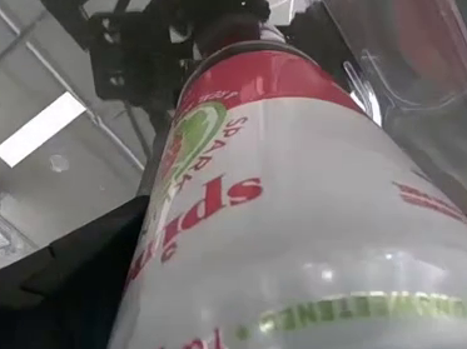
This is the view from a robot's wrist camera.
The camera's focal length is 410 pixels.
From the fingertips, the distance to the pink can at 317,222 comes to 56 mm.
